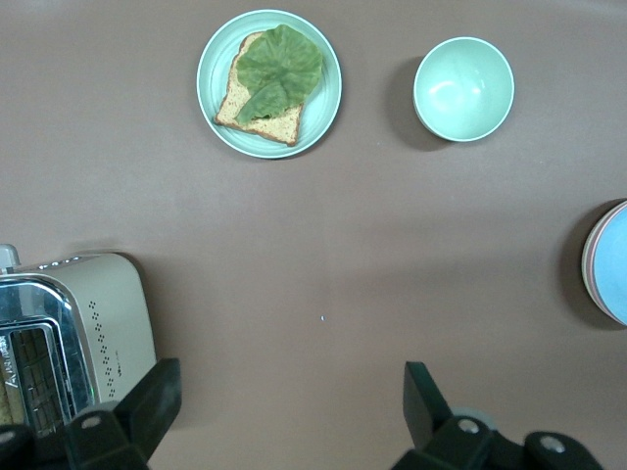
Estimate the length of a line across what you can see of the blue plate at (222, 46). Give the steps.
True size ≈ 19.9 cm
Edges: (197, 84), (341, 84)
Size in the image = 341 - 197 = 144 px
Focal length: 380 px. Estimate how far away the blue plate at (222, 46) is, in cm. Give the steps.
Distance from the camera = focal length * true size / size in the image = 380 * 19.9 / 144 = 52.5 cm
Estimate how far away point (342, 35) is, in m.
0.536
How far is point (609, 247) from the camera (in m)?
0.553
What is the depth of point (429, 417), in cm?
11.5
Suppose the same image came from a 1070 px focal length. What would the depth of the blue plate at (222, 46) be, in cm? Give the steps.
Distance from the camera = focal length * true size / size in the image = 1070 * 19.9 / 144 = 147.9 cm
